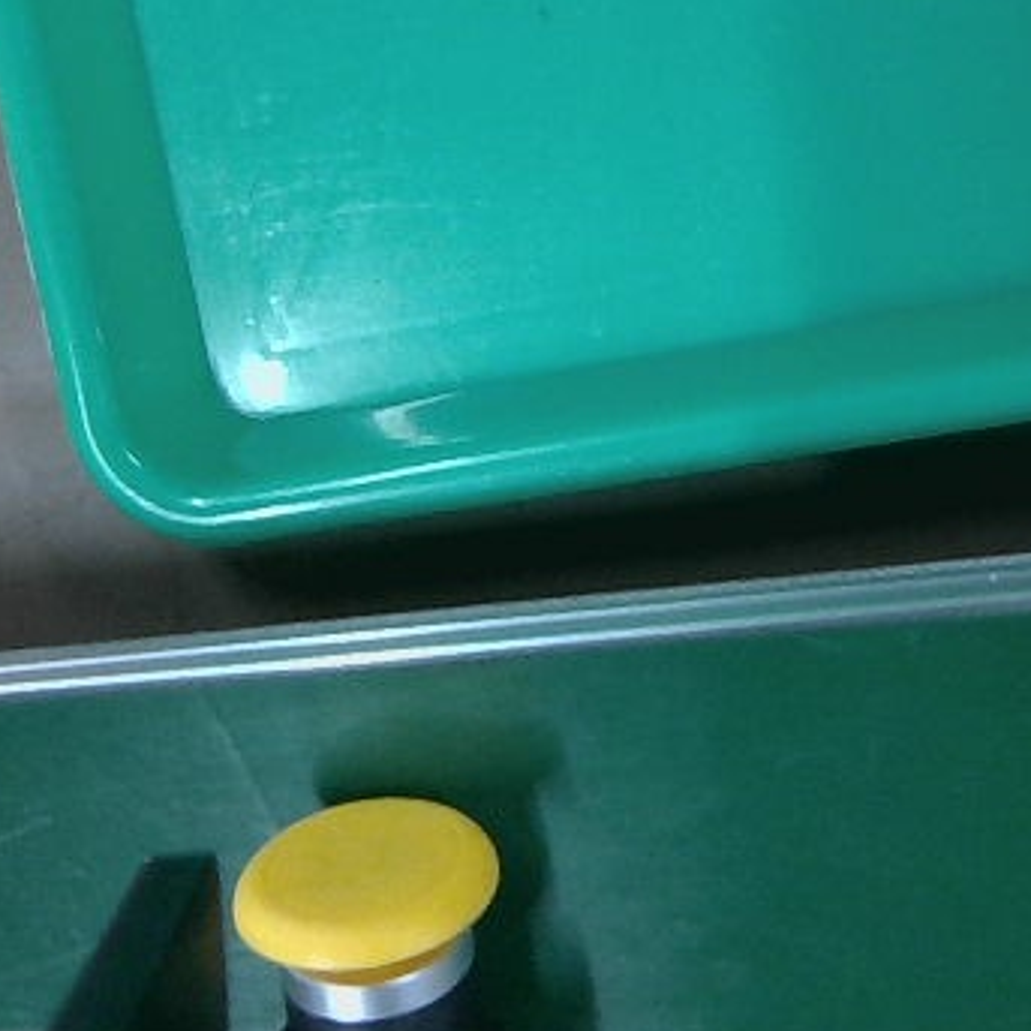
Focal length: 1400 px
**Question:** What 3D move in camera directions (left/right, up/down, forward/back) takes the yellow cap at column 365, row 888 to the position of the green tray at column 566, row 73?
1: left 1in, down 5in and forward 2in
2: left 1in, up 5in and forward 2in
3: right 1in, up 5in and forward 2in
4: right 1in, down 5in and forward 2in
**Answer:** 3

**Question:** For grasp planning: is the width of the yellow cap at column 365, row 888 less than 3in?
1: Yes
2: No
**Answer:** 1

